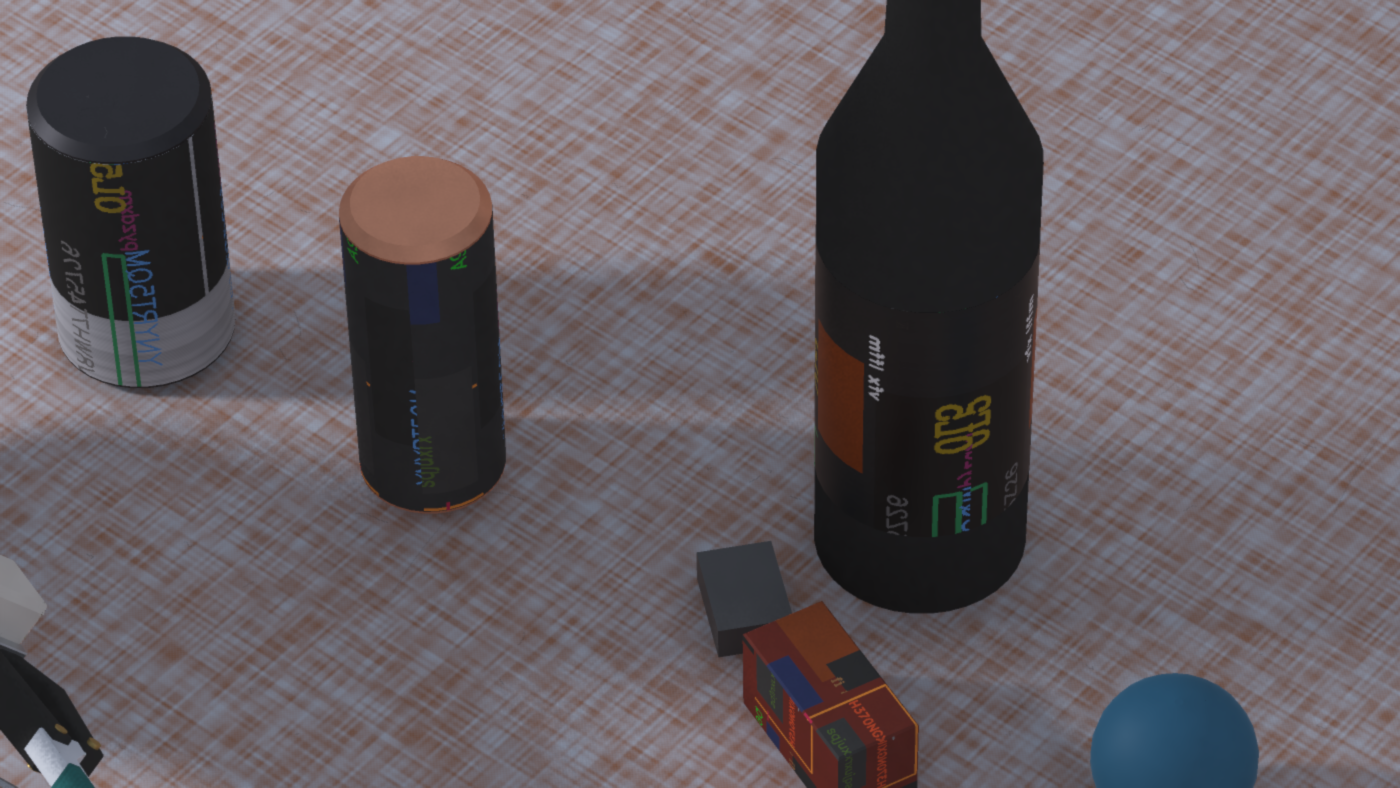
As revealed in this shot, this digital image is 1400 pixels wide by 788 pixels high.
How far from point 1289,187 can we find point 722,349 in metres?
0.232

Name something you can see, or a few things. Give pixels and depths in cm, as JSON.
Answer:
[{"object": "block", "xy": [740, 592], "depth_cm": 186.4}, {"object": "can", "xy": [132, 211], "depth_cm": 188.8}]

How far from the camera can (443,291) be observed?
71.98 inches

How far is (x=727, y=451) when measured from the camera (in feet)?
6.336

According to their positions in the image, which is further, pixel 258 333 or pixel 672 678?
pixel 258 333

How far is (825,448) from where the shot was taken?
6.055 feet

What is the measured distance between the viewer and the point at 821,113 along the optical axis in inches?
80.99

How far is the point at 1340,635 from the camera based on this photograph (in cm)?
186.5

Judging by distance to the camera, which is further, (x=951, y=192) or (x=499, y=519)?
(x=499, y=519)

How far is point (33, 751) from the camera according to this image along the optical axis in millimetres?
1697

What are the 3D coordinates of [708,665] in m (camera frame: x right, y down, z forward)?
(0.003, 0.095, 1.859)

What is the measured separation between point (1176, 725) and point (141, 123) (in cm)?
42.7

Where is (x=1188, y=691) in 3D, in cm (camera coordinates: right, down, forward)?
(16.3, 9.9, 177.4)

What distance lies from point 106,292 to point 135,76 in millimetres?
81

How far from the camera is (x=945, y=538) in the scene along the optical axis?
1.848 meters

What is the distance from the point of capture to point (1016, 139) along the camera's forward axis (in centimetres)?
174.7

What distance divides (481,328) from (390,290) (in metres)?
0.042

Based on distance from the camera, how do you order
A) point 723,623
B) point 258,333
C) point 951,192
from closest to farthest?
point 951,192, point 723,623, point 258,333
